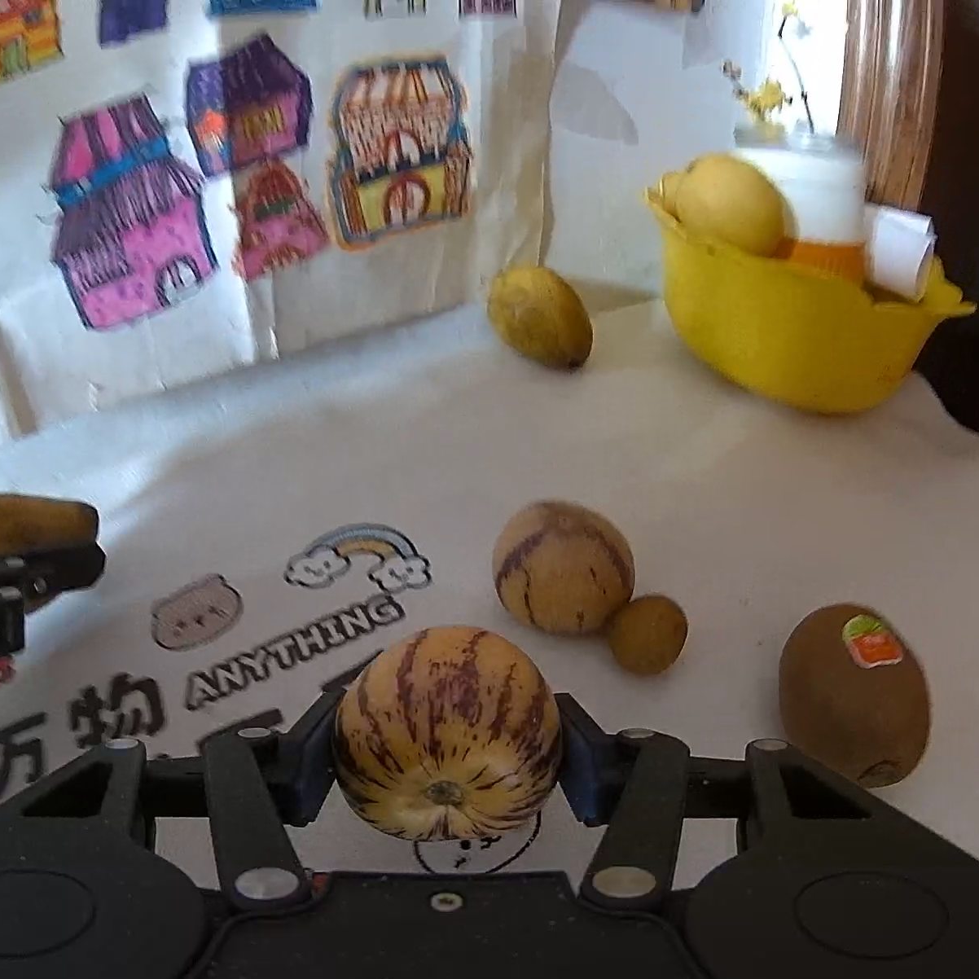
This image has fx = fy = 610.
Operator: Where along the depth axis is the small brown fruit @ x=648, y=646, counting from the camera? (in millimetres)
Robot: 196
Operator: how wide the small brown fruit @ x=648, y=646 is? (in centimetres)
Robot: 2.9
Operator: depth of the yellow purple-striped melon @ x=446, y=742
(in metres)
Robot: 0.108
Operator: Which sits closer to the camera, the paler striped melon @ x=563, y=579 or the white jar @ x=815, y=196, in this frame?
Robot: paler striped melon
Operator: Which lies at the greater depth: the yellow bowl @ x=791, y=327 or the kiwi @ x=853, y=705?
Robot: yellow bowl
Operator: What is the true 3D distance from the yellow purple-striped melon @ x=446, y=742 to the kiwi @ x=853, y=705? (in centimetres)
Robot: 13.0
